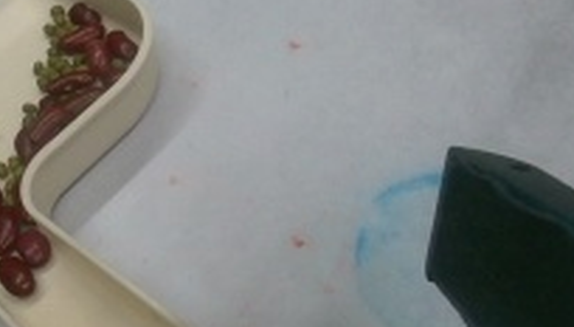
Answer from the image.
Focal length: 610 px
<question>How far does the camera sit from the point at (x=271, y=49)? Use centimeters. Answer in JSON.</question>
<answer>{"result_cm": 20.2}</answer>
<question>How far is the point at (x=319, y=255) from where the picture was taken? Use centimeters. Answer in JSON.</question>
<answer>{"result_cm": 15.5}</answer>
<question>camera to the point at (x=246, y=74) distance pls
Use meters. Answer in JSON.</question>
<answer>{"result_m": 0.196}</answer>
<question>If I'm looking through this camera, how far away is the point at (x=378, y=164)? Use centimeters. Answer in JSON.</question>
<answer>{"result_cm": 17.1}</answer>
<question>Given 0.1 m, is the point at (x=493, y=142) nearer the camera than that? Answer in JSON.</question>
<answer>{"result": false}</answer>
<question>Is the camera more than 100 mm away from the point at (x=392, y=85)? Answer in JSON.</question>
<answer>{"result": true}</answer>
